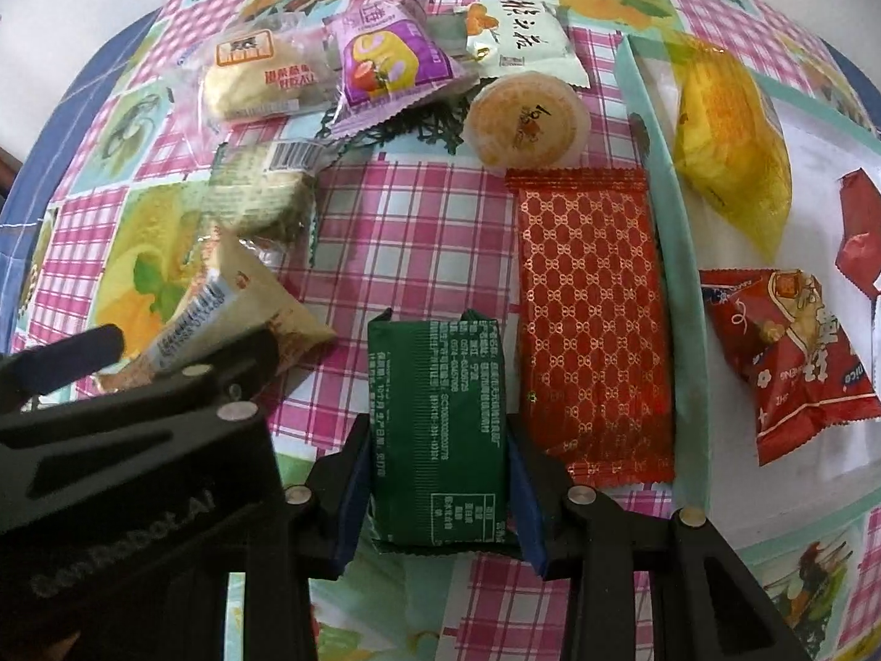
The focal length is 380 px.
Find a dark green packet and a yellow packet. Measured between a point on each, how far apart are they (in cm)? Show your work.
Dark green packet: pixel (437, 432), depth ≈ 10.3 cm
Yellow packet: pixel (730, 136), depth ≈ 10.0 cm
Offset across the image ≈ 15.4 cm
Depth offset = 10.3 − 10.0 = 0.3 cm
Straight-line distance = √(offset across the image² + depth offset²) = √(15.4² + 0.3²) = 15.4 cm
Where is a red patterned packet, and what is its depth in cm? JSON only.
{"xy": [595, 321], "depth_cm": 12.3}
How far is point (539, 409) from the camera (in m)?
0.12
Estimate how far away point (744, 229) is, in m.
0.12
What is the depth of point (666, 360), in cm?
11.8
